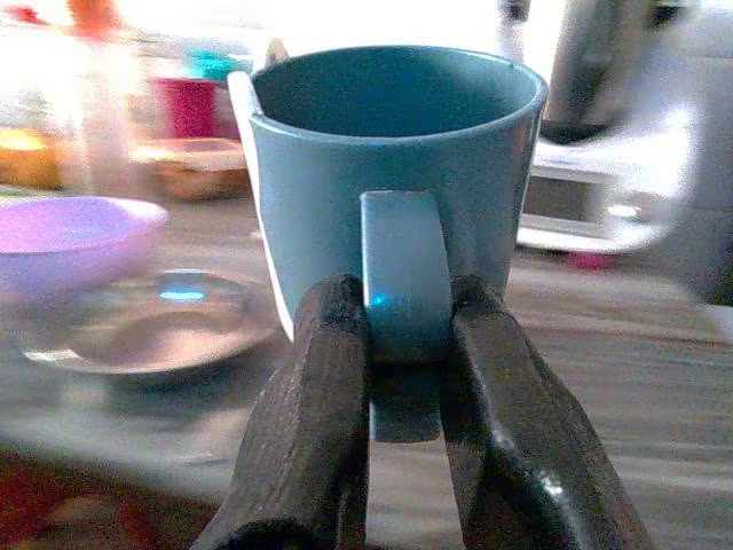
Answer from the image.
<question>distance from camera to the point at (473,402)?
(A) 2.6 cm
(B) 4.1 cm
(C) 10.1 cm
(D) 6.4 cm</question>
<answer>(D)</answer>
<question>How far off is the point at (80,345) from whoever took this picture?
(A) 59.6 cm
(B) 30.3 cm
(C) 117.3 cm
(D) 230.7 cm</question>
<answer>(B)</answer>
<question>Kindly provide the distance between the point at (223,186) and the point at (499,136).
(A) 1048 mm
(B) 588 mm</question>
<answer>(B)</answer>
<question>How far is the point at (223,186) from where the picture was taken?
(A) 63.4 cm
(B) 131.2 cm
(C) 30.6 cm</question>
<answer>(A)</answer>
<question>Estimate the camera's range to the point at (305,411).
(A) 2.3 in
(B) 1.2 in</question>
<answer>(A)</answer>
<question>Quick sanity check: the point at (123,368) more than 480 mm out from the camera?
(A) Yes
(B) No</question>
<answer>(B)</answer>
